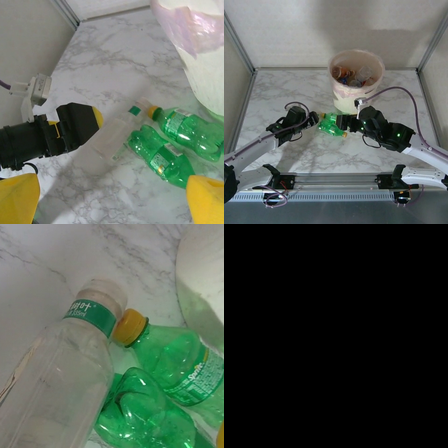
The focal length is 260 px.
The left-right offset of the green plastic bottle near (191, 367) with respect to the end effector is 3.2 inches to the right.
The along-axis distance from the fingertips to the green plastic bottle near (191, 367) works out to 4.1 inches.
